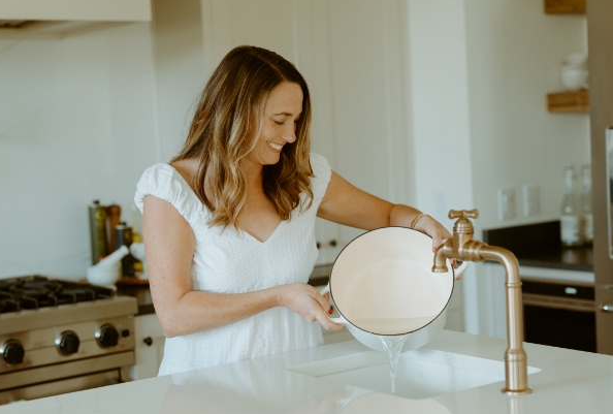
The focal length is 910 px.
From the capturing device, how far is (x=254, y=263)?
6.60 ft

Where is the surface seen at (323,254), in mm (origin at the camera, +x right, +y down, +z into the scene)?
(64, 177, 3405)

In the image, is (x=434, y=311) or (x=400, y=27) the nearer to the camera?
(x=434, y=311)

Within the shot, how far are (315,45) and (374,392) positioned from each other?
2009 mm

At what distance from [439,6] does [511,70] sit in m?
0.37

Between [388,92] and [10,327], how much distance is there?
68.8 inches

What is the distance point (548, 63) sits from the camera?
3602 millimetres

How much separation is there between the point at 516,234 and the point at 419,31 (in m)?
0.87

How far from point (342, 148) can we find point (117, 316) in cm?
116

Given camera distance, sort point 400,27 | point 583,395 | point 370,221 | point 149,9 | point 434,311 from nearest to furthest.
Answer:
point 583,395
point 434,311
point 370,221
point 149,9
point 400,27

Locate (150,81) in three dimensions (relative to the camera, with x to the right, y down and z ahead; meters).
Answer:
(-0.57, -0.46, 3.29)

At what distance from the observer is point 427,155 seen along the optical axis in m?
3.58

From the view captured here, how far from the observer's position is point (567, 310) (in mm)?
3146

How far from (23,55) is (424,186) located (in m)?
1.59

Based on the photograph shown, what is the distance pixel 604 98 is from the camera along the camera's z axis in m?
2.93

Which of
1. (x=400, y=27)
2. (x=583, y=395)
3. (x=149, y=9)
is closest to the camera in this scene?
(x=583, y=395)

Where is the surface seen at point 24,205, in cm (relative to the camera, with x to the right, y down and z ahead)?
(-98, 0, 313)

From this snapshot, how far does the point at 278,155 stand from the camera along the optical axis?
201 cm

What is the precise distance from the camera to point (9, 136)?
3091 mm

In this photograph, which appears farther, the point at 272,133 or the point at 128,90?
the point at 128,90

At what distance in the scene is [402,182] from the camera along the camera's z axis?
3.62 metres

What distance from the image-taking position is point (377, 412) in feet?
4.65

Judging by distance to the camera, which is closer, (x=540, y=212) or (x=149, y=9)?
(x=149, y=9)
